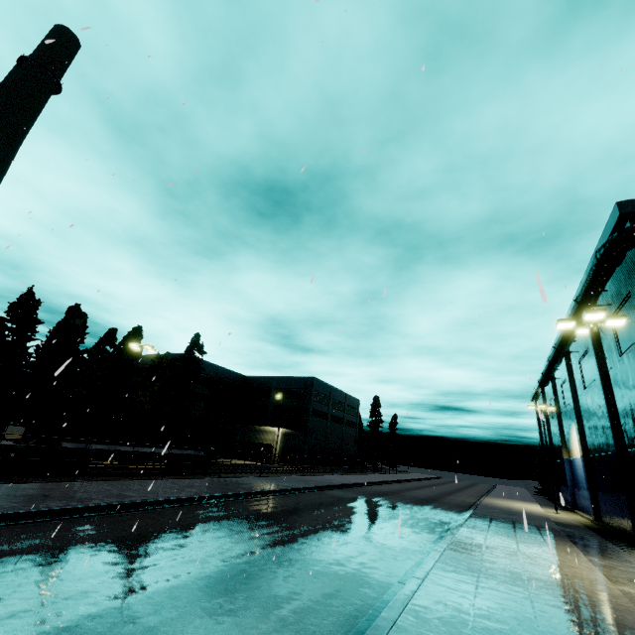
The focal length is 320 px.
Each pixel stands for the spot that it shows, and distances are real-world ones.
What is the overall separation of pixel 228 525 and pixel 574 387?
108 feet

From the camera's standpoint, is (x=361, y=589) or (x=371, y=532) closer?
(x=361, y=589)

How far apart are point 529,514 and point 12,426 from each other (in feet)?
163

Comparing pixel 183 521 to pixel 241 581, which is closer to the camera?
pixel 241 581

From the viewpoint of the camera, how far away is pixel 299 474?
35.7 meters

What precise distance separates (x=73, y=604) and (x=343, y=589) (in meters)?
5.88

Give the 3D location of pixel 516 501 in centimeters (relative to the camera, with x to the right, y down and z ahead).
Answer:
(2216, 2051, 3538)

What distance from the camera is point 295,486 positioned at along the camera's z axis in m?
25.0

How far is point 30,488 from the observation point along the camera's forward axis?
1362cm

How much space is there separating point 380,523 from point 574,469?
97.4ft

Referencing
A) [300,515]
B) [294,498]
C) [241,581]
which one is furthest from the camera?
[294,498]

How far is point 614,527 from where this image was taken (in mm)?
23203

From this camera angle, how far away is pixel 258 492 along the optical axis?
2036cm

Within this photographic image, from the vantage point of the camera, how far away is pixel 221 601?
6.79 meters

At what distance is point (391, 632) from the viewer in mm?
5879

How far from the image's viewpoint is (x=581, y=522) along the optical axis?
85.8ft

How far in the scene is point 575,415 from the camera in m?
29.2

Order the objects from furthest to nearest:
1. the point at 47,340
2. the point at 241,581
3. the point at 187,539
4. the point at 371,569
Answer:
the point at 47,340, the point at 187,539, the point at 371,569, the point at 241,581

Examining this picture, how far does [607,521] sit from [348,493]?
19997 millimetres

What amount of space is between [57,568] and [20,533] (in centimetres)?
319

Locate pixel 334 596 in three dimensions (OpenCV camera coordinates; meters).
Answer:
(0.42, 6.74, 7.66)

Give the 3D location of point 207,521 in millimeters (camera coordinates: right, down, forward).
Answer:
(-4478, 8328, 12969)
